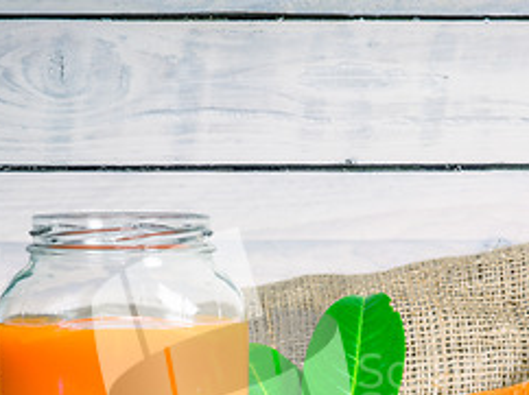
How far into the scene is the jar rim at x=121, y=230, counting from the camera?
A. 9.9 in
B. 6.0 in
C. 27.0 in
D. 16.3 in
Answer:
C. 27.0 in
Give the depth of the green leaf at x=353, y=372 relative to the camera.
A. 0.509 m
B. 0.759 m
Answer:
B. 0.759 m
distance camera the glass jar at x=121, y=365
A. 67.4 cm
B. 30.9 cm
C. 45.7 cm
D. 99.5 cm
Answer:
A. 67.4 cm
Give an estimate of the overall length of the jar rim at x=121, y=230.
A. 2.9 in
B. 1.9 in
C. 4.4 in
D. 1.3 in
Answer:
A. 2.9 in
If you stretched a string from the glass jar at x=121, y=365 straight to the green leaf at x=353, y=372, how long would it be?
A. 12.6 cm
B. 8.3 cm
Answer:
A. 12.6 cm
